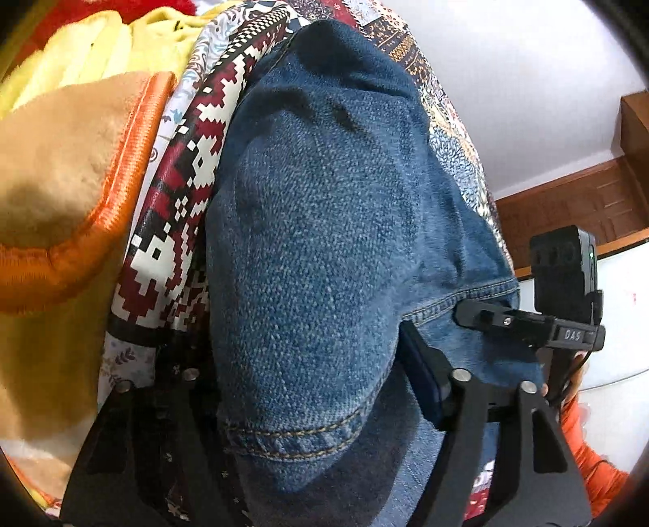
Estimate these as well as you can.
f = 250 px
Could you check which is nearer to the camera, the patchwork quilt at column 178, row 227 or point column 492, row 125? Answer in a sentence. -> It looks like the patchwork quilt at column 178, row 227 is nearer.
Report the depth value at point column 148, row 287. Tell me briefly. -> Roughly 2.6 in from the viewpoint.
Measure how far point column 190, row 96 and the patchwork quilt at column 178, row 227 are from each other. Answer in a sentence. -> My estimate is 2.2 in.
Estimate the distance between the camera and point column 295, row 125. Tell me briefly. -> 2.7 in, roughly.
